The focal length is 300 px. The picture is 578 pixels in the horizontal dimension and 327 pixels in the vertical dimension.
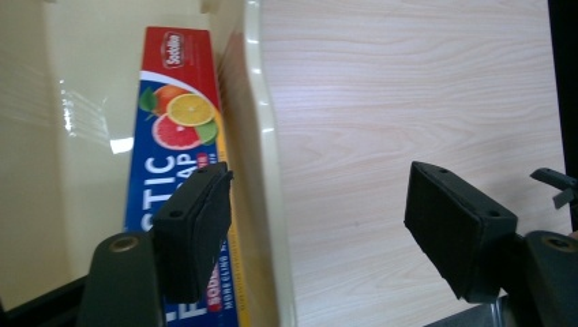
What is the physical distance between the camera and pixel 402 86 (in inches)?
14.82

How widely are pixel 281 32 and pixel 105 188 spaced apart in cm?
23.6

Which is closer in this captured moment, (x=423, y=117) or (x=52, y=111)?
(x=52, y=111)

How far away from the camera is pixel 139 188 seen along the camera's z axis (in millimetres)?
147

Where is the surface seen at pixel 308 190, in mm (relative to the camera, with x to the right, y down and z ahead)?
(22, 29, 332)

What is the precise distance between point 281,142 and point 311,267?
14.4 cm

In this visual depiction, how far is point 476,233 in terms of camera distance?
6.9cm

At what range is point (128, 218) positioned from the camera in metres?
0.131

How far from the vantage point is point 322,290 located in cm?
33.6

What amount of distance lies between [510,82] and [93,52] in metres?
0.542

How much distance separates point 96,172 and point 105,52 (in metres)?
0.110

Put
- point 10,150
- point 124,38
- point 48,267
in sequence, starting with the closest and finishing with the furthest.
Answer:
point 10,150 → point 48,267 → point 124,38

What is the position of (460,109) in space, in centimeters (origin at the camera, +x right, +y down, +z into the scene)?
(23.7, -7.5, 40.9)

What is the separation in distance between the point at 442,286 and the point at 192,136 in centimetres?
38.7

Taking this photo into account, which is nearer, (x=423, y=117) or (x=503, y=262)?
(x=503, y=262)

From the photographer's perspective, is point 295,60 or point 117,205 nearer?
point 117,205

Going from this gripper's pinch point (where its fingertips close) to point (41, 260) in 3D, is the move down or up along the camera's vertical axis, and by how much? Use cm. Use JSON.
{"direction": "down", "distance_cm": 6.4}

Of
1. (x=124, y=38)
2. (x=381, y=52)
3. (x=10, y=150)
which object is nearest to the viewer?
(x=10, y=150)

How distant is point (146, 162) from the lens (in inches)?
6.15

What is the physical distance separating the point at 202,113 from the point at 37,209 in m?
0.147

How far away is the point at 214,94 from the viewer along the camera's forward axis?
0.201 meters

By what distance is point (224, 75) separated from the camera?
8.53 inches

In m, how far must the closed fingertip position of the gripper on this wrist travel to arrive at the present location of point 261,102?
0.067

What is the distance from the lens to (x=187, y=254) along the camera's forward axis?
7.0cm

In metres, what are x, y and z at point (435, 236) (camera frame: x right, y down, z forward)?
(0.043, 0.021, 0.086)

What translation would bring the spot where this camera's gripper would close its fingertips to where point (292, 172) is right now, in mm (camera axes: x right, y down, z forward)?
(-6, 2, 213)

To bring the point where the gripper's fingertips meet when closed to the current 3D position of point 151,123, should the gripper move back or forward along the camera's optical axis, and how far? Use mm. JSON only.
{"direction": "forward", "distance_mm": 59}
